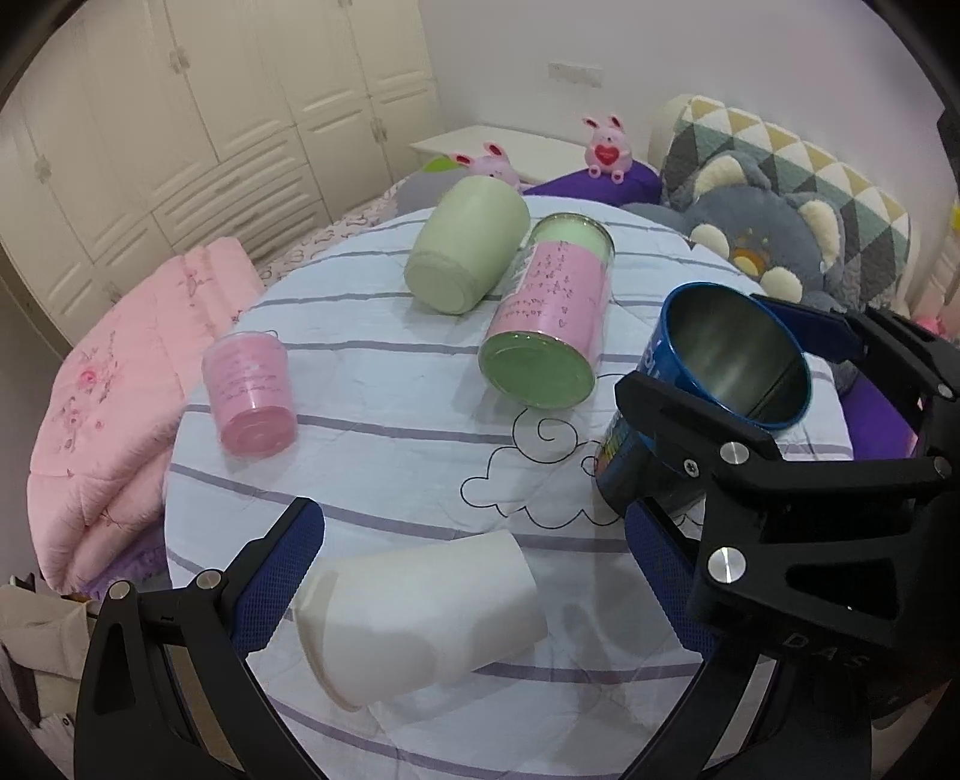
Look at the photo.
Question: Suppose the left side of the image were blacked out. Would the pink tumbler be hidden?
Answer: Yes

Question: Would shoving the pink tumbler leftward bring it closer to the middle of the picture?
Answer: No

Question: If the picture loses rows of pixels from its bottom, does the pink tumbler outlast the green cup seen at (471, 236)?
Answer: No

